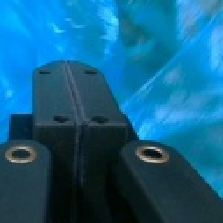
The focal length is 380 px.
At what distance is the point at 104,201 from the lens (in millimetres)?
86

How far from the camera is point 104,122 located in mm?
84

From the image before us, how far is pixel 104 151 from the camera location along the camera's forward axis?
0.272ft

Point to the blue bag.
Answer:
[218, 62]

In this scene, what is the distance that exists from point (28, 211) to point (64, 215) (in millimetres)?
27

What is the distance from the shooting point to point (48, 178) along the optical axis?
6.7 centimetres

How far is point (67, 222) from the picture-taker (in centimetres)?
8.6

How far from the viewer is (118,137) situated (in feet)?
0.272

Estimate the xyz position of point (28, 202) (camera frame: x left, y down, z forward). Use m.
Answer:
(0.013, 0.014, 0.060)

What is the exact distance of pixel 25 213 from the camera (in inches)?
2.28

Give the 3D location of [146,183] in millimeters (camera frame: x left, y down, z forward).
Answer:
(-5, 12, 68)

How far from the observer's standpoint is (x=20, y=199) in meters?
0.061
